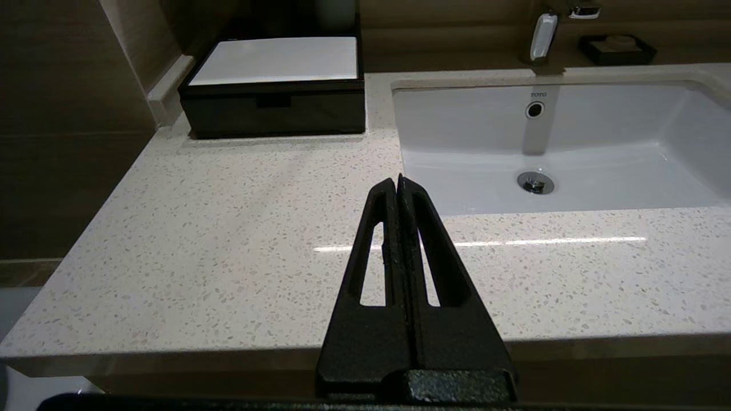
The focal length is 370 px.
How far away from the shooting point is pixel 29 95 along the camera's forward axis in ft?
1.490

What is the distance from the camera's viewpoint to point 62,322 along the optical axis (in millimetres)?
287

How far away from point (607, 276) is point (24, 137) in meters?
0.700

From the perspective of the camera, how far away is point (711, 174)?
0.543 meters

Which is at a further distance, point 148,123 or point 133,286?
point 148,123

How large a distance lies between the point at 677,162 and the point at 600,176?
0.115 meters

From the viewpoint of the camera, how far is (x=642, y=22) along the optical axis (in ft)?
2.054

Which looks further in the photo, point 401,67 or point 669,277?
point 401,67

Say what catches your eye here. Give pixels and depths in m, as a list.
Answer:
- counter (228,228): 0.354 m

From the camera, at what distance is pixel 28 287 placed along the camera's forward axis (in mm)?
596

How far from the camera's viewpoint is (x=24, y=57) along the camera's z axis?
16.63 inches

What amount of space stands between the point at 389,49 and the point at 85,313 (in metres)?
0.566

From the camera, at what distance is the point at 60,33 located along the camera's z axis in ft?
1.327

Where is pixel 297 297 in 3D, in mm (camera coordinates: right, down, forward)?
(-55, 69, 298)

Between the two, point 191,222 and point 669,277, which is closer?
point 669,277

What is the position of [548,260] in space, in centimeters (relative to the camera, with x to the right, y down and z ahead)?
(15.7, 4.2, 31.8)

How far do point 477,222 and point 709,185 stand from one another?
445 millimetres

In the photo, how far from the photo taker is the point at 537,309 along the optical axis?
28.4 cm
